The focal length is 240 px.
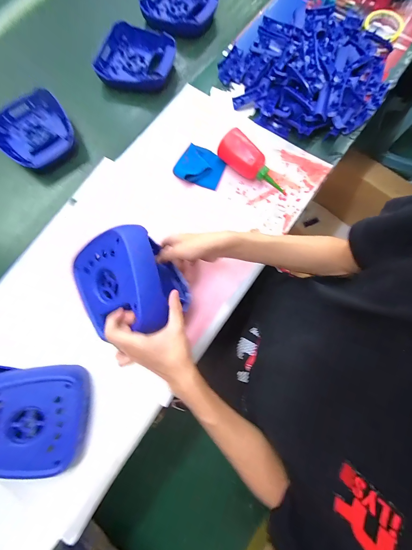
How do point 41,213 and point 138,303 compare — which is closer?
point 138,303

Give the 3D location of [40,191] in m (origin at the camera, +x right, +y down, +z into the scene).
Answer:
(-0.373, -0.188, 0.546)

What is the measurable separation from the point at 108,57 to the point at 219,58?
0.280m

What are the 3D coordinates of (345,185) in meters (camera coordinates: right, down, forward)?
(0.626, -0.401, 1.084)

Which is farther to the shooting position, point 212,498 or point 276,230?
point 212,498

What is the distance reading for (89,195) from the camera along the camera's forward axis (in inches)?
20.86

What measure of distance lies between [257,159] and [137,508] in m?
1.509

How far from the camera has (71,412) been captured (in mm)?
403

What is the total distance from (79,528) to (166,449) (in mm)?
1077

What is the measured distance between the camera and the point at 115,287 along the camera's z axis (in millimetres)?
373

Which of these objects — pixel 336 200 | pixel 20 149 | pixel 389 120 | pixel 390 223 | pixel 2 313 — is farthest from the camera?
pixel 389 120

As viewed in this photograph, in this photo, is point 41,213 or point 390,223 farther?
point 41,213

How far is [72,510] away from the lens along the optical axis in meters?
0.396

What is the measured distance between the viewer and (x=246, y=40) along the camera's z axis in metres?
0.603

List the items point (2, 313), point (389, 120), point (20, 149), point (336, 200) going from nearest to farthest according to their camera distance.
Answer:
point (2, 313) < point (20, 149) < point (336, 200) < point (389, 120)

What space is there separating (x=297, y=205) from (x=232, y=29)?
25.70 inches

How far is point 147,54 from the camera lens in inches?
23.95

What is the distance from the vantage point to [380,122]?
1425 millimetres

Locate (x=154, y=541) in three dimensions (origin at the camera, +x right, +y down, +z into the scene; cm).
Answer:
(-22.5, 117.3, 106.4)

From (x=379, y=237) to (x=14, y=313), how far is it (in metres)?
0.654

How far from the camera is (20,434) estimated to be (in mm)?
380

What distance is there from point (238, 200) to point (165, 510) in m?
1.451

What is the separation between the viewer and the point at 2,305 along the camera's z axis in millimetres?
501
